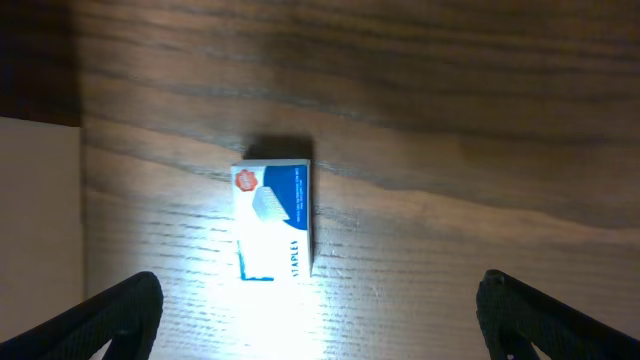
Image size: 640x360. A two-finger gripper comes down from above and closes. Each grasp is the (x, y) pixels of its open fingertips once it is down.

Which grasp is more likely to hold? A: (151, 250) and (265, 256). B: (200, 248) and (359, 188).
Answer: B

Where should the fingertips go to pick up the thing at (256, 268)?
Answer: [[217, 218], [336, 219]]

